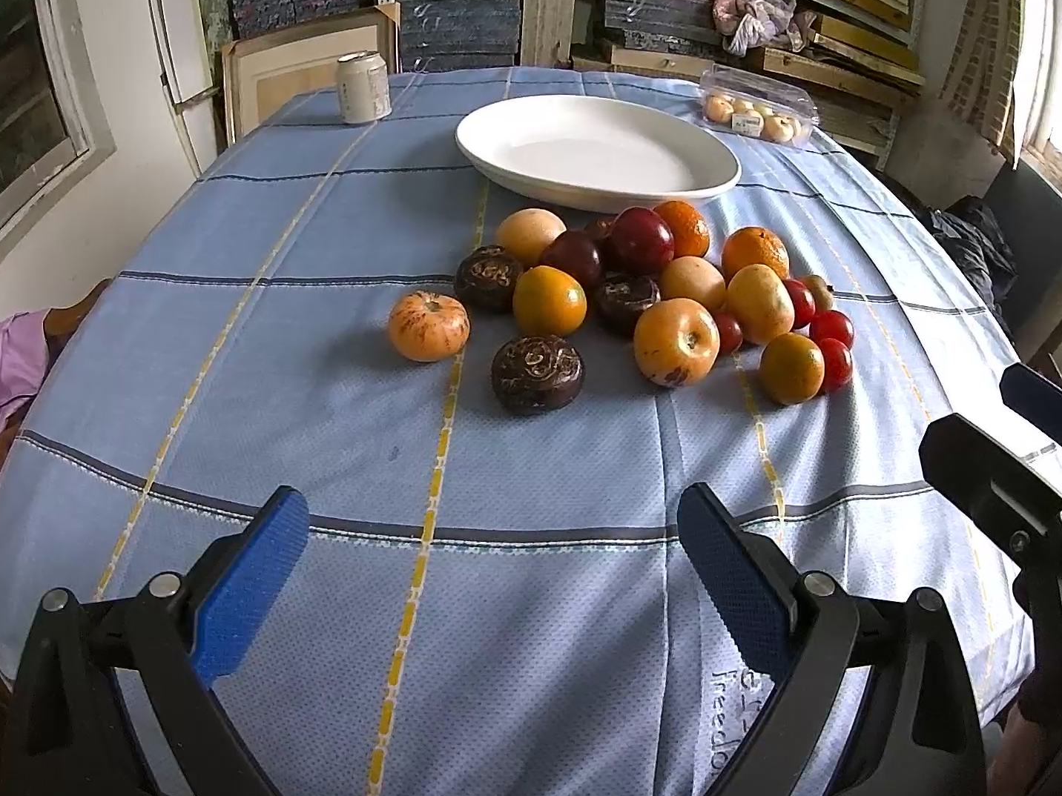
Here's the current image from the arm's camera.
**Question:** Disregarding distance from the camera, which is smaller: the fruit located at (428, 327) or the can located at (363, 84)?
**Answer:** fruit

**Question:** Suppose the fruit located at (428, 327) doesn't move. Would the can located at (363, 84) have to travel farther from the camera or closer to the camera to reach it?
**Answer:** closer

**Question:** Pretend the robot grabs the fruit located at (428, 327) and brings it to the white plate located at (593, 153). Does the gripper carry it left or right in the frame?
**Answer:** right

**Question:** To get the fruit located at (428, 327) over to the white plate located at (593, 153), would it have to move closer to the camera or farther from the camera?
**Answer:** farther

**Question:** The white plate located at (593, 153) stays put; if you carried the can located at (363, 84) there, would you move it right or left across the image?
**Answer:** right

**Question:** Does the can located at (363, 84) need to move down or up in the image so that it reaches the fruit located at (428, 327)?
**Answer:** down

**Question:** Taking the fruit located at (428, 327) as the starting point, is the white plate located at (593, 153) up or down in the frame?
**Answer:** up

